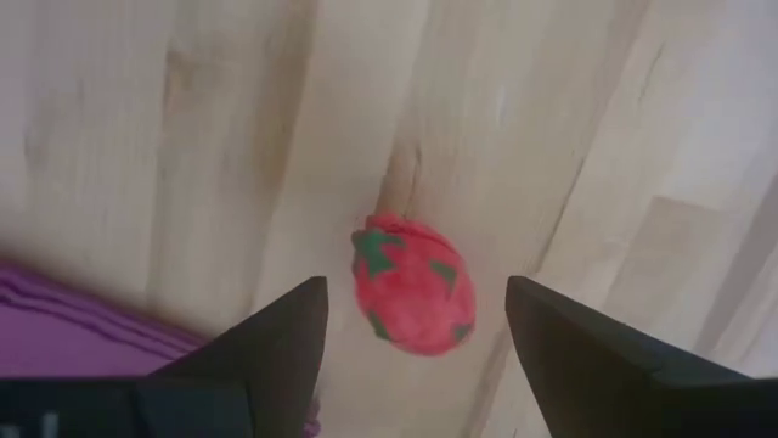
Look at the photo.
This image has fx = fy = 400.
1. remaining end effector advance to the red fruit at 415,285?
0.036 meters.
